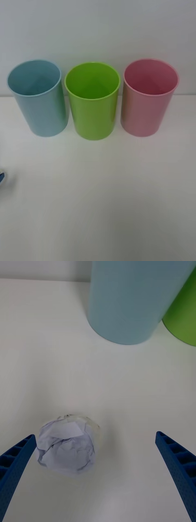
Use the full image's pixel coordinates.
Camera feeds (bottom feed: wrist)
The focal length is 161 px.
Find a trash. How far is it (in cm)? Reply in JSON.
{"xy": [67, 448], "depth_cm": 15.5}
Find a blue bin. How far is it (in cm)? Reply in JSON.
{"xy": [130, 297], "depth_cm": 23.0}
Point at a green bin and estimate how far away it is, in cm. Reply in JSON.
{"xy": [184, 314], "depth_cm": 31.4}
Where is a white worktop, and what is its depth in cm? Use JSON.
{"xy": [122, 391], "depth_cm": 27.0}
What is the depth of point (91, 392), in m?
0.260
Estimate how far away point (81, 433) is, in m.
0.159
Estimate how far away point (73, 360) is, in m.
0.287
